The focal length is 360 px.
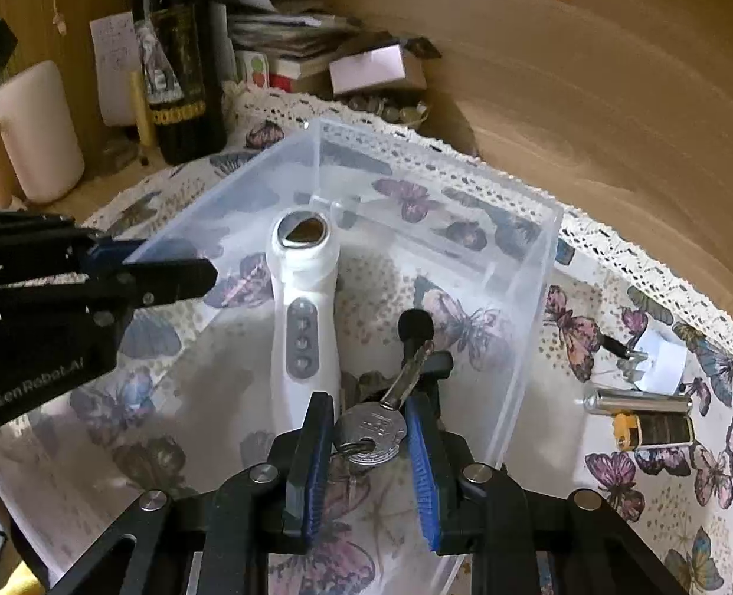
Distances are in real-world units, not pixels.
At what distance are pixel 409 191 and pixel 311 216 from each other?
0.205ft

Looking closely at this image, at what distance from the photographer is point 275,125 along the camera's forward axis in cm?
31.0

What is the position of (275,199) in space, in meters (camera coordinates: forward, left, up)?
(0.209, 0.054, 0.060)

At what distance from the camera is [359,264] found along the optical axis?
0.767ft

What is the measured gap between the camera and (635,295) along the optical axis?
0.248 meters

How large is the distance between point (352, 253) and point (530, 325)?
13.8cm

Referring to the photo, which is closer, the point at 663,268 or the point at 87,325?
the point at 87,325

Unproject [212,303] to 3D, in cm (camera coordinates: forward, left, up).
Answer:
(20.2, 9.1, -0.3)

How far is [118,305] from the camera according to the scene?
10.4 cm

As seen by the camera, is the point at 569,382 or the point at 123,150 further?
the point at 123,150

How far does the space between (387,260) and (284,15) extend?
0.820 ft

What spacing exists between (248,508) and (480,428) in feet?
0.459

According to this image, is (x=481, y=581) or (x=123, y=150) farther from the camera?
(x=123, y=150)

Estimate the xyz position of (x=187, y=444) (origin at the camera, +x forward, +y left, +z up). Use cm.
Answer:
(15.1, 8.7, -7.0)

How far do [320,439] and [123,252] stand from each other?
0.113 m

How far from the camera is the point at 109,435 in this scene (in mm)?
145

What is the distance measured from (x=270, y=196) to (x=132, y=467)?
167 mm

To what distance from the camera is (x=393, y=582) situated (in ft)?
0.395

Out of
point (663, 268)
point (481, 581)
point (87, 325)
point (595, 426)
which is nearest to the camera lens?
point (481, 581)

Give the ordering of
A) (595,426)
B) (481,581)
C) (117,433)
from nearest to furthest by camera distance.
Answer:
(481,581)
(117,433)
(595,426)

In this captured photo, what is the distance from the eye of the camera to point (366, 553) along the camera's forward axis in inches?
5.10

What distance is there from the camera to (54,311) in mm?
81

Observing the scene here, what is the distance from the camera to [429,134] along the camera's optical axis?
0.363 meters
